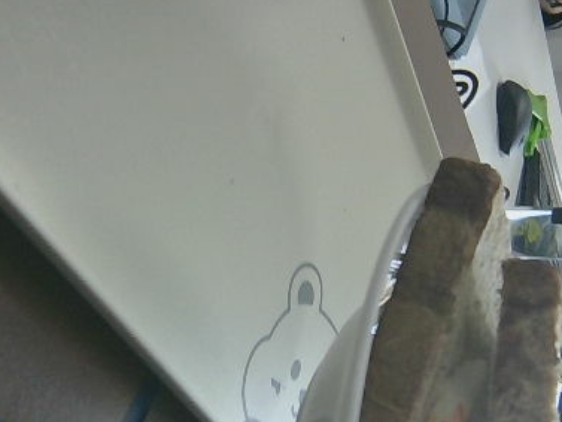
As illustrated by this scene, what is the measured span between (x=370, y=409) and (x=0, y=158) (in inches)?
5.29

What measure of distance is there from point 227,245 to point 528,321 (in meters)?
0.163

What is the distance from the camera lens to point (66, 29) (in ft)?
0.748

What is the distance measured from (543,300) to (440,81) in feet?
1.244

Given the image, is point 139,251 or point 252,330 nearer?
point 139,251

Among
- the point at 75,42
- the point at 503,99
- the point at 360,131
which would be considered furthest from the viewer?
the point at 503,99

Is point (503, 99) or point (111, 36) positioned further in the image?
point (503, 99)

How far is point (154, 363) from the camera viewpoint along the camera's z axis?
25.0 centimetres

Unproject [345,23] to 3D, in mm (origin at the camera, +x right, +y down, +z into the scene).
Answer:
(36, -105, 390)

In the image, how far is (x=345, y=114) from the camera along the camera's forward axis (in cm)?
39.1

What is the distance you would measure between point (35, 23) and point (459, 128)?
0.406 m

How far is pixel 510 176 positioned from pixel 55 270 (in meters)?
0.934

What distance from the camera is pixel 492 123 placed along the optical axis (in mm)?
986

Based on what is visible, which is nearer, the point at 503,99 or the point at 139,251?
the point at 139,251

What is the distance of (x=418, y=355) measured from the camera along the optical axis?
14.4 cm

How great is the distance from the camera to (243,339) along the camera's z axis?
0.310m

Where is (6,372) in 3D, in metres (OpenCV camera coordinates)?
(-0.084, 0.049, 0.209)

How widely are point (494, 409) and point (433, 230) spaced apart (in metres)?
0.042

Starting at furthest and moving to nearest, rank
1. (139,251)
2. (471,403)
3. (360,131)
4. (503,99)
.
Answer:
(503,99) > (360,131) > (139,251) > (471,403)

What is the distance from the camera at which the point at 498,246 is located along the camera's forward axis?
0.166m

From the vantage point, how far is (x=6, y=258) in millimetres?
209

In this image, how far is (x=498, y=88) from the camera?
1.012 m

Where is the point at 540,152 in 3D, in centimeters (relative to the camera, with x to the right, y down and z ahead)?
(43.6, -9.7, 117.4)
